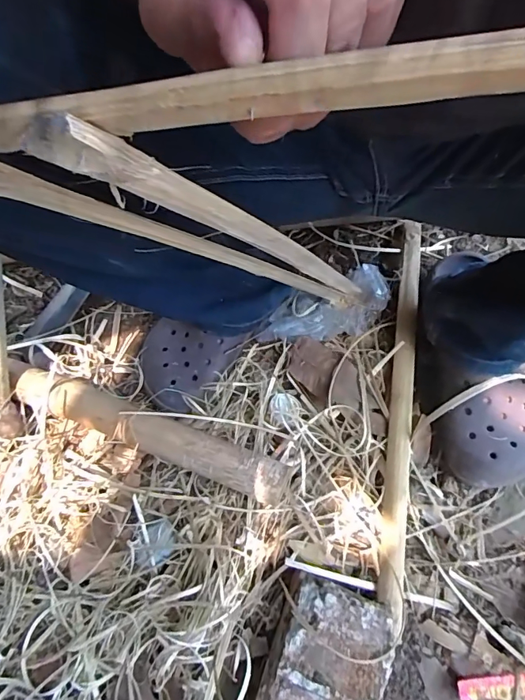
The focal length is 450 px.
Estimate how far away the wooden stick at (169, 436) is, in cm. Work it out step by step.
Endpoints: (19, 376), (285, 488)
Actual size ≈ 31.4 cm
Size in pixels = √((285 − 19)² + (488 − 376)²) = 289 px
Distance = focal length × actual size / size in pixels = 450 × 31.4 / 289 = 48.9 cm
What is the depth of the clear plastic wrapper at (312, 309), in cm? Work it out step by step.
Endpoints: (259, 342), (388, 285)
Actual size ≈ 17.4 cm
Size in pixels = √((388 − 259)² + (342 − 285)²) = 141 px
Distance = focal length × actual size / size in pixels = 450 × 17.4 / 141 = 55.5 cm
